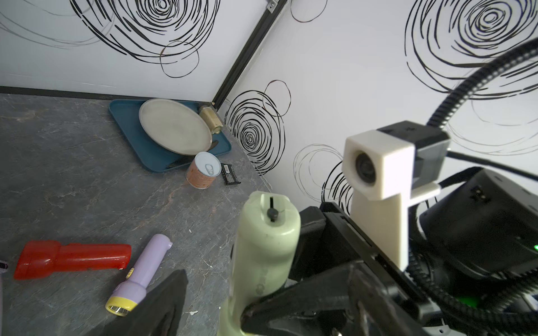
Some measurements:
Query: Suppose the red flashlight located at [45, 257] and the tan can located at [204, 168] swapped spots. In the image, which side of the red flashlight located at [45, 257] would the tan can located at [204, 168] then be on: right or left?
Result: left
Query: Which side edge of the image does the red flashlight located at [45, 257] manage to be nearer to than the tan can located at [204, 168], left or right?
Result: left
